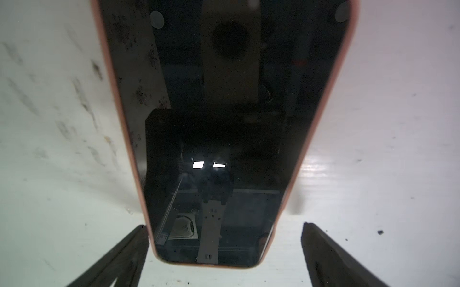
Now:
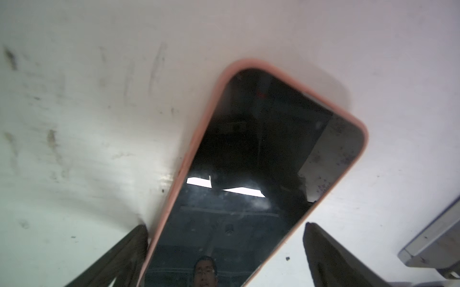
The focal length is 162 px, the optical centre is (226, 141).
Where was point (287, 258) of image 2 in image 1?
[380, 232]
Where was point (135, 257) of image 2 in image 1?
on the gripper
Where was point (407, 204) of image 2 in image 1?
out of view
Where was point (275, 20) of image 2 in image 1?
out of view
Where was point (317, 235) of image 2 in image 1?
on the gripper
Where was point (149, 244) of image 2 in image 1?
moved
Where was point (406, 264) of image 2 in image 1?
out of view
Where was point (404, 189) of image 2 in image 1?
out of view
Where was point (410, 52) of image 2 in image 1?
out of view
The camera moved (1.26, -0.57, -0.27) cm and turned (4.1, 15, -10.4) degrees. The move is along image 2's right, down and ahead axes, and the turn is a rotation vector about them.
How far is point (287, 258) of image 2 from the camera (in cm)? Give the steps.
Match in image 1: (380, 232)
Lens distortion: small, but non-square pixels can throw off triangulation
Depth by eye ≈ 12.8 cm
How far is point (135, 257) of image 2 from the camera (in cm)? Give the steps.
Match in image 1: it moves with the camera, so can't triangulate
Depth by eye ≈ 8.3 cm
